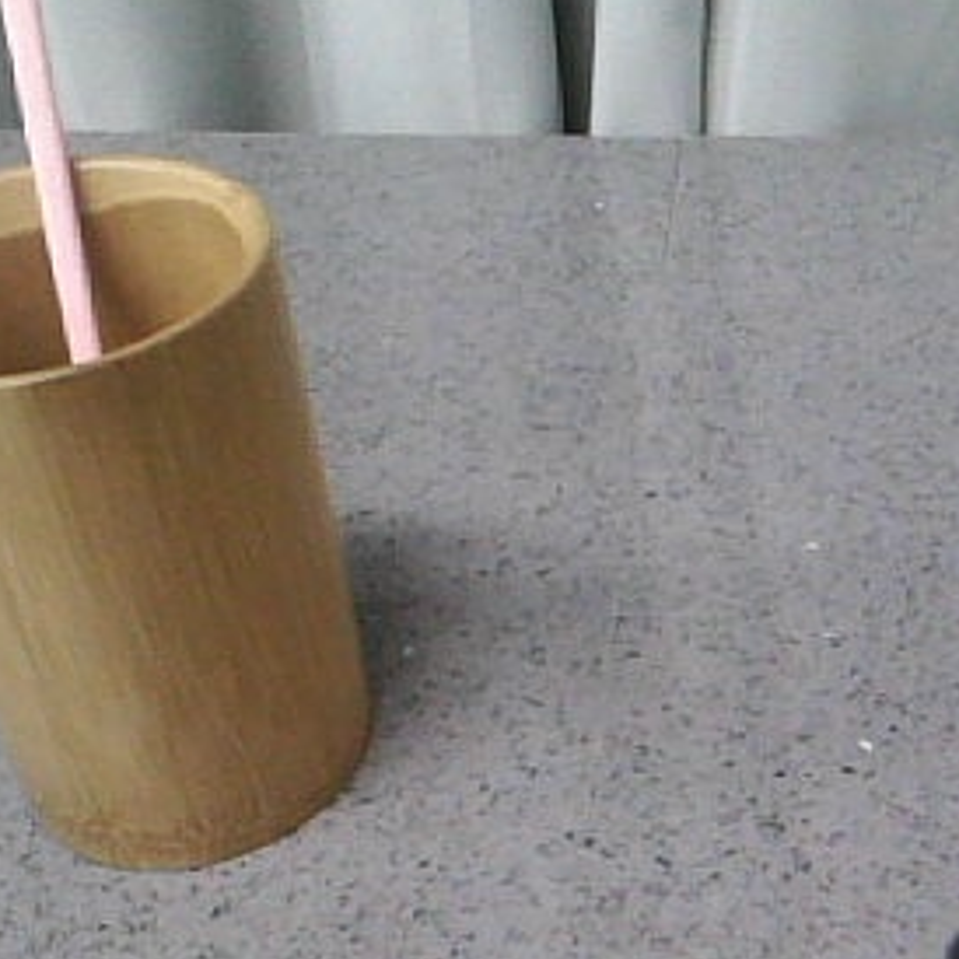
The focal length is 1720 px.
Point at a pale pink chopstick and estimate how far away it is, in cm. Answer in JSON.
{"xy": [33, 92], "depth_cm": 33.4}
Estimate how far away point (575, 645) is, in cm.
42.7
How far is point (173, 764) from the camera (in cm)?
35.1
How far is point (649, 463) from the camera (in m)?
0.48
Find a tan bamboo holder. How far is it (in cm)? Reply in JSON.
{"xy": [117, 519], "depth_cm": 30.8}
